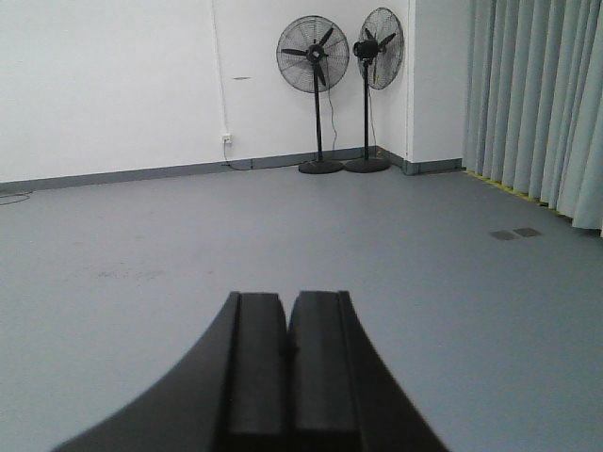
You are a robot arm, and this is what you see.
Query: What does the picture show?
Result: A mostly empty room with a grey floor, white walls, two standing fans at the back and a pale curtain on the right, seen past dark gripper fingers.
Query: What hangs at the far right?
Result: It is a pale, pleated curtain.
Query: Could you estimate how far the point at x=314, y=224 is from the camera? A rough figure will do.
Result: The point at x=314, y=224 has a depth from the camera of 2.8 m.
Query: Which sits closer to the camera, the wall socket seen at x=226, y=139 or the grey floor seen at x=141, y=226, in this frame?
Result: In the depth comparison of the wall socket seen at x=226, y=139 and the grey floor seen at x=141, y=226, the closer one is the grey floor.
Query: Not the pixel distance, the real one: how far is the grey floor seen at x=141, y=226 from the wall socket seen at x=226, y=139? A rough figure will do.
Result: The actual distance between the grey floor seen at x=141, y=226 and the wall socket seen at x=226, y=139 is close to 1.4 m.
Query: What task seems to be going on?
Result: No clear task; the gripper isn't handling anything.
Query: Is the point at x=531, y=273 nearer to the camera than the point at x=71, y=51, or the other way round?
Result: Looking at the point at x=71, y=51 and the point at x=531, y=273, the camera sits closer to the point at x=531, y=273.
